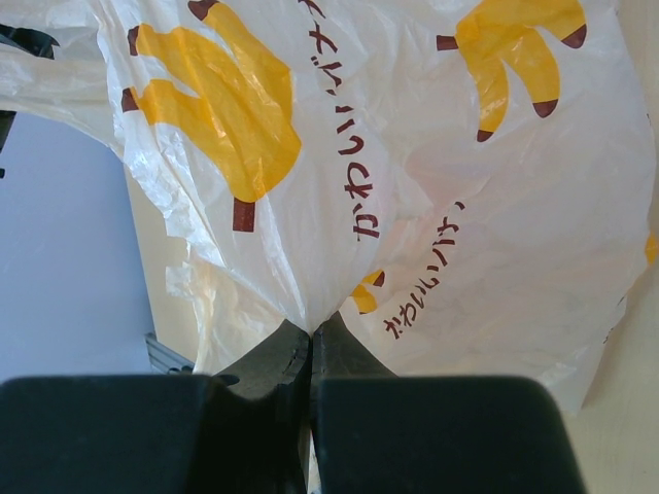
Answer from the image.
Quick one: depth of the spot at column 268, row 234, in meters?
That's 0.117 m.
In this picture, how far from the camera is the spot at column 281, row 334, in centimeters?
Maybe 10.3 cm.
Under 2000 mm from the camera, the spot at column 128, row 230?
yes
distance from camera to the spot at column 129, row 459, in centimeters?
3.0 cm or so.
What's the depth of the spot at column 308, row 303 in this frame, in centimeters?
I'd say 11.6 cm.
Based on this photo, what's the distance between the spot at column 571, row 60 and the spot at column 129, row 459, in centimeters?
approx 24.9 cm
